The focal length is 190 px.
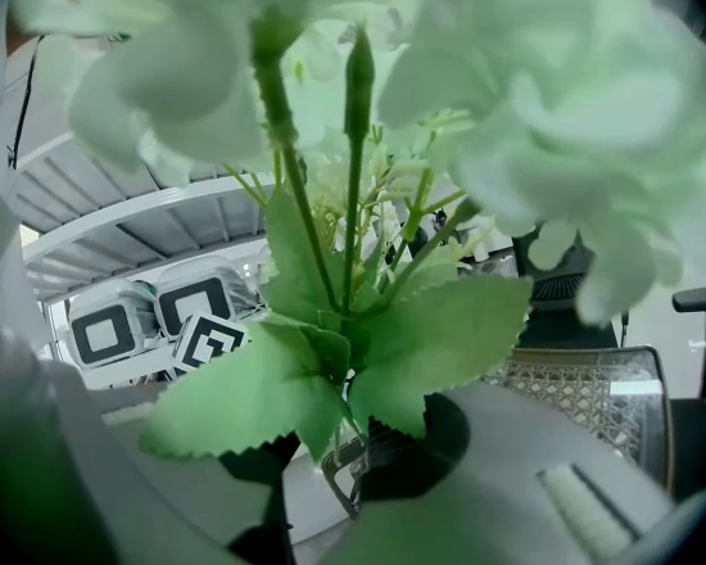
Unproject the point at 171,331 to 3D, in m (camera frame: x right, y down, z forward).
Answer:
(-0.588, 0.179, 0.488)

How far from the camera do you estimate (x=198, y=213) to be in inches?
22.31

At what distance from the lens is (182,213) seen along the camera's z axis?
0.511 metres

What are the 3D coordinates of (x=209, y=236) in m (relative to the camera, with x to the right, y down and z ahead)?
(-0.720, -0.216, 0.820)

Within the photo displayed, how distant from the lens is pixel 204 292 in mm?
530

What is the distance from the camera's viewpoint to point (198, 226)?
25.99 inches

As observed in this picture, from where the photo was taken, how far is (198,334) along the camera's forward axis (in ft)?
0.554

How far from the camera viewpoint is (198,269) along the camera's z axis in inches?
20.97

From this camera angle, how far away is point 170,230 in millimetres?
568

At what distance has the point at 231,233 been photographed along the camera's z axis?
89.3 centimetres

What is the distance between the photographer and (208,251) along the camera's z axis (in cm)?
89.4
